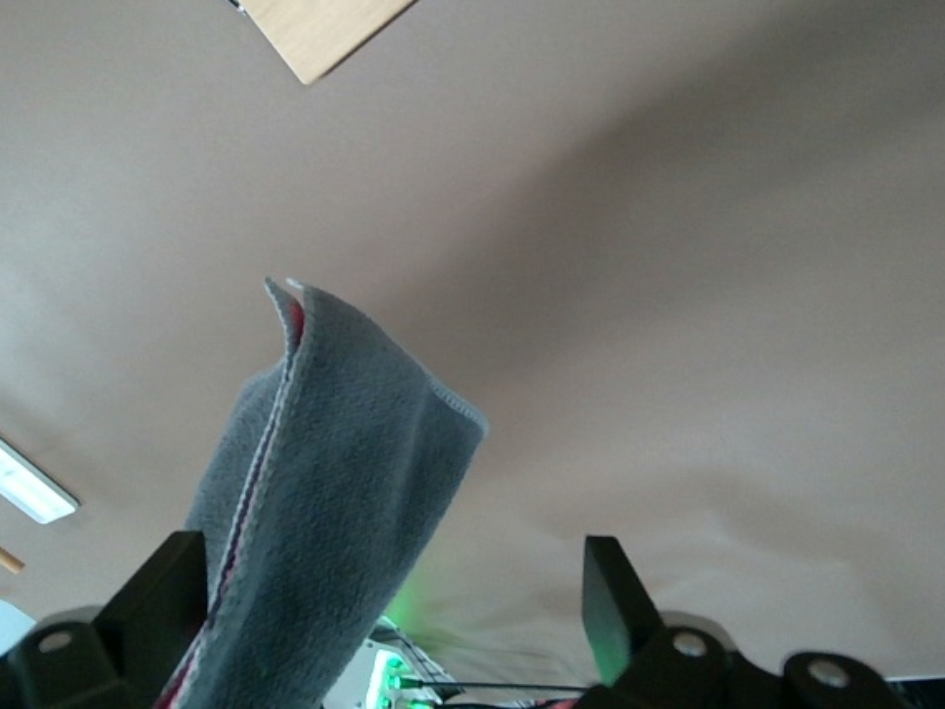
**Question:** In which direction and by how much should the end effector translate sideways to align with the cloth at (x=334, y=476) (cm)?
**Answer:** Left by 1.8 cm

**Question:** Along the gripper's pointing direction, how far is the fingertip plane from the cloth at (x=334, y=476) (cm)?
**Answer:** About 0.7 cm

